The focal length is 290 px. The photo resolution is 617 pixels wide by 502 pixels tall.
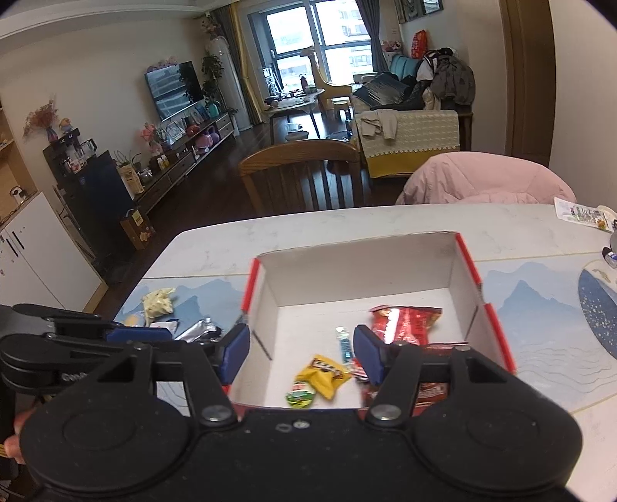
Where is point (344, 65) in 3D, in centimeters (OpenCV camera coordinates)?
(68.4, -322.2, 386.1)

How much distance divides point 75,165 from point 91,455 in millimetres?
2561

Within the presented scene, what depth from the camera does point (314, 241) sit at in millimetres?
564

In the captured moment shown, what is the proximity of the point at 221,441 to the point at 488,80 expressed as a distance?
221.1cm

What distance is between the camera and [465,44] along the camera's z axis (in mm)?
1265

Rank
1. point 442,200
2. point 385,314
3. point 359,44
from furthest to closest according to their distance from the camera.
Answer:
point 359,44, point 442,200, point 385,314

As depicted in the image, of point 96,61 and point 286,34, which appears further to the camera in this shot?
point 286,34

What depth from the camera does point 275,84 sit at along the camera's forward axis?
4.212 metres

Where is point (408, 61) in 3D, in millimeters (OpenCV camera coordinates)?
(1193, -2275, 2504)

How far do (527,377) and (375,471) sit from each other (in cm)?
37.1

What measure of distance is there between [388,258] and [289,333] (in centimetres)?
17.8

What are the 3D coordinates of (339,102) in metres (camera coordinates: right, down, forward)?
(0.560, -2.461, 3.908)

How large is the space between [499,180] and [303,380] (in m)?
0.673

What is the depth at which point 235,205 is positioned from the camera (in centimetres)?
242.8

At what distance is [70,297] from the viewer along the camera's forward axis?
62.19 inches

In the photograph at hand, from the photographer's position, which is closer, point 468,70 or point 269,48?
point 468,70

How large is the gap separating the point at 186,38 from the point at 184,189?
8.583 ft

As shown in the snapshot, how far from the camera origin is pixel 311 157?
0.971 meters

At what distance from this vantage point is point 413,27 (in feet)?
7.710

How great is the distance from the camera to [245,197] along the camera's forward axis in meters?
2.512

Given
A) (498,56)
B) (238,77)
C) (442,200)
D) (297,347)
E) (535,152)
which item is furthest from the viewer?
(238,77)

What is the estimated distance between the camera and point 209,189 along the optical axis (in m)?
2.858

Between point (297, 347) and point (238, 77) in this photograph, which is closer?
point (297, 347)
